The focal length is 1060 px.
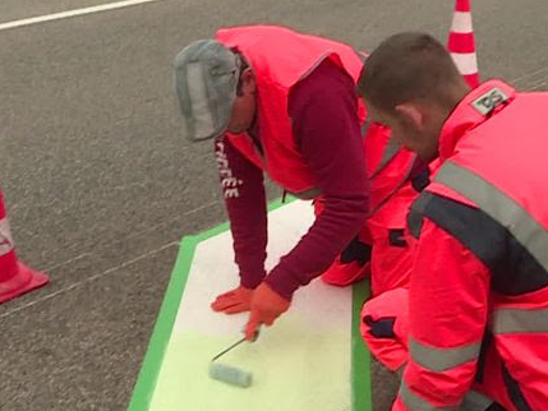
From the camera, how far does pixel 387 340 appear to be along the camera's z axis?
289 cm

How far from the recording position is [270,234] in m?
4.38

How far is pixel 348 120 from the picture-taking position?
3.05 m

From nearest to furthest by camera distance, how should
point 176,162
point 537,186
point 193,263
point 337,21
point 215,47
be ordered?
point 537,186, point 215,47, point 193,263, point 176,162, point 337,21

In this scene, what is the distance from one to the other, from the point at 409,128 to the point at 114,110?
3735mm

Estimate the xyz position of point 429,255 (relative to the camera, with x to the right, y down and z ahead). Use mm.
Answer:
(332, 108, 2241)

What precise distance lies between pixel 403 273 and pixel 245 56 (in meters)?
0.90

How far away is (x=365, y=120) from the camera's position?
129 inches

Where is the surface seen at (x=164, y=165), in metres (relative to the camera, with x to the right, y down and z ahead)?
(-0.53, -0.19, 5.12)

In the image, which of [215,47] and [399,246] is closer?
[215,47]

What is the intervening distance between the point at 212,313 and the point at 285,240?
2.22ft

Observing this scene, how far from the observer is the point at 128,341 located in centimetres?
351

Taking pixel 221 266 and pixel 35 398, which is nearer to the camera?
pixel 35 398

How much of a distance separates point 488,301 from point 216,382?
4.00 ft

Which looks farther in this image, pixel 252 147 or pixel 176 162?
pixel 176 162

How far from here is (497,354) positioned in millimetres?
2466

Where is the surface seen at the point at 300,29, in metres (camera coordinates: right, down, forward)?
(0.21, -1.35, 8.08)

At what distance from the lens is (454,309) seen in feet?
7.43

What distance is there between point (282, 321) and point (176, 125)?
2255mm

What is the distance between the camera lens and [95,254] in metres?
4.14

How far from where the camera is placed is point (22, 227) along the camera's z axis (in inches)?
173

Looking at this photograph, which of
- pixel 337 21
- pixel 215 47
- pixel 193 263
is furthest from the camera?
pixel 337 21

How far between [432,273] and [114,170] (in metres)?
3.01
